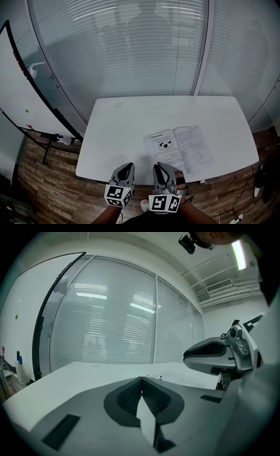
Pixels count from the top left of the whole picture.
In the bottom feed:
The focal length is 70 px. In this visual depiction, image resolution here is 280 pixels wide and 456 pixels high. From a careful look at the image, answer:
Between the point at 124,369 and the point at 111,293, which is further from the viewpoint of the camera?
the point at 111,293

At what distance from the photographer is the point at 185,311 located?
100.9 cm

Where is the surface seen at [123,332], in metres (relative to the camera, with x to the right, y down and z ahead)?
(-0.157, -0.104, 0.590)

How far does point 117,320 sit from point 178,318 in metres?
0.902

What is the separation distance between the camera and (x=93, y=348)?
1.568 feet

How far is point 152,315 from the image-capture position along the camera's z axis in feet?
2.372

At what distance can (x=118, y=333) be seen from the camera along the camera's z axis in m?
0.573

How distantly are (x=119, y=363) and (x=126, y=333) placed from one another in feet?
0.902

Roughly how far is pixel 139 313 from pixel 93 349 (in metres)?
0.551

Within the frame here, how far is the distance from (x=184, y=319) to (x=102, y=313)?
1.205 metres

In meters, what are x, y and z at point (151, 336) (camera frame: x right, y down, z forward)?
(0.125, -0.086, 0.716)

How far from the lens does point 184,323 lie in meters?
0.968

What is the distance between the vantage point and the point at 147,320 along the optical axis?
69.6 cm

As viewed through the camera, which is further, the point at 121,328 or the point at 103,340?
the point at 121,328

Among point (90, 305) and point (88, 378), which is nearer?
point (88, 378)

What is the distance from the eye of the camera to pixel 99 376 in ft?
0.913

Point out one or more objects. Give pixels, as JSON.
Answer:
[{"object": "book", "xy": [183, 379]}]

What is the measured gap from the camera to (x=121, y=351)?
0.583 metres
